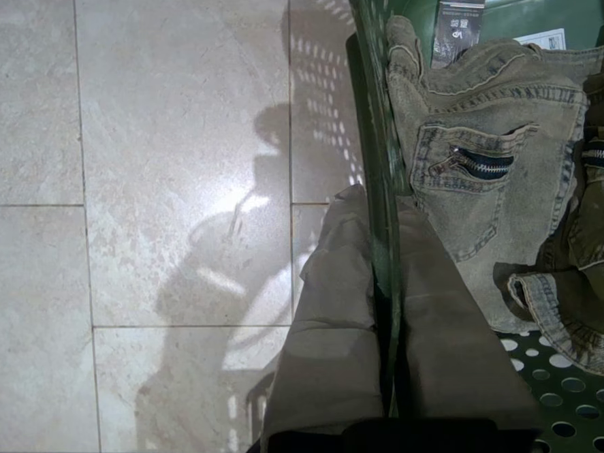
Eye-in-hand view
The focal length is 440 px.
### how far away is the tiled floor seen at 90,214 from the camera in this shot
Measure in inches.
Somewhere near 30.8 inches.

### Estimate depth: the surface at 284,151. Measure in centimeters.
About 75.2 centimeters.

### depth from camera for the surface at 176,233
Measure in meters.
The camera is 0.775 meters from the surface at 176,233.

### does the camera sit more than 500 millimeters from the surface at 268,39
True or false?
true

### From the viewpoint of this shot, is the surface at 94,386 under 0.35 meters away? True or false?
false

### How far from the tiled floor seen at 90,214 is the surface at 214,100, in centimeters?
About 28.9 centimeters apart.

